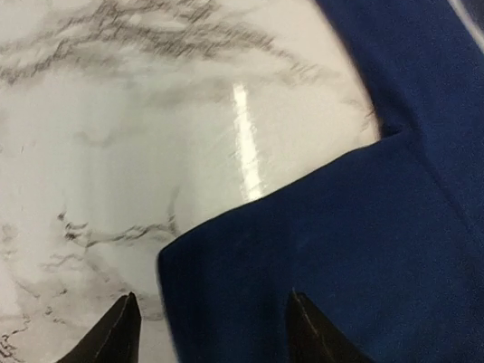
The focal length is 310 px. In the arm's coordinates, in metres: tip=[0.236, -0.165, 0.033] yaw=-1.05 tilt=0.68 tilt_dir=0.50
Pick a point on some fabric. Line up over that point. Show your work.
Fabric: at (382, 235)
Going straight down, the gripper lands at: (212, 295)
Error right in the picture ≈ 0.077 m
Error up in the picture ≈ 0.020 m
Picture right, in the arm's axes = (cos(yaw), sin(yaw)) = (cos(-1.05), sin(-1.05)) = (0.498, -0.867)
Picture up, in the arm's axes = (-sin(yaw), cos(yaw)) = (0.867, 0.498)
Move = error right · picture right + error up · picture up = 0.077 · (0.498, -0.867) + 0.020 · (0.867, 0.498) = (0.056, -0.057) m
New position = tip + move = (0.236, -0.165) + (0.056, -0.057) = (0.292, -0.222) m
Distance to move = √(0.056² + (-0.057)²) = 0.080 m
Lined up before the move (within 0.02 m)? 0.080 ≥ 0.02, so no
